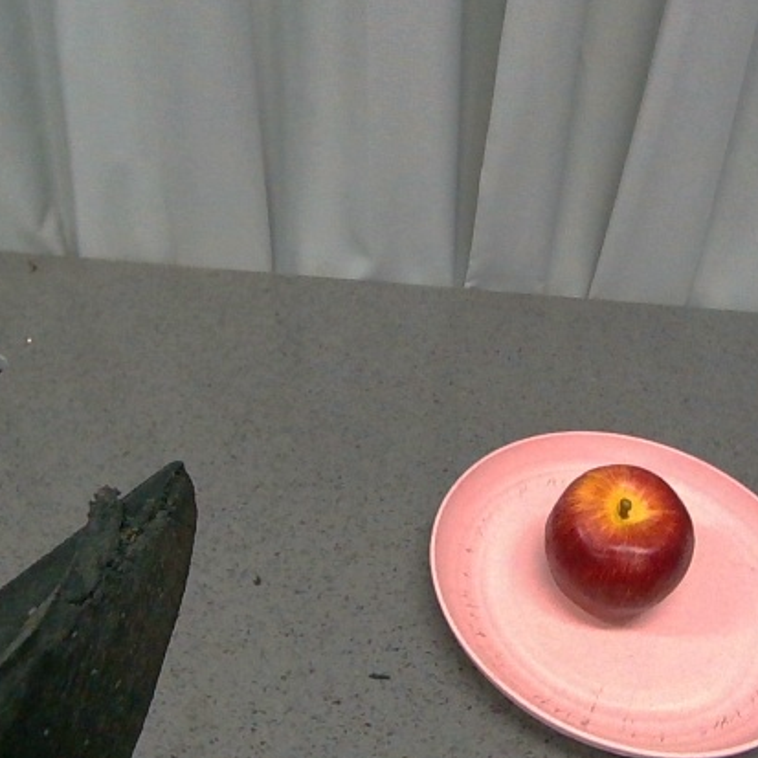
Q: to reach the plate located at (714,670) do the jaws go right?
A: Yes.
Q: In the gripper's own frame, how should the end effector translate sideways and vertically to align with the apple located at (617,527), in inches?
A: The sideways and vertical offset from the gripper's axis to the apple located at (617,527) is 3.6 inches right and 8.0 inches down.
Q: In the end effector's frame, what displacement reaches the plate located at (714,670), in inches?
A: Shift 5.7 inches right, 10.8 inches down and 6.9 inches forward.
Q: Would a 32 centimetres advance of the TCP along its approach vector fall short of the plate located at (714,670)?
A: No.
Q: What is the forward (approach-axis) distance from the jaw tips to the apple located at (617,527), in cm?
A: That'd be 20.9 centimetres.
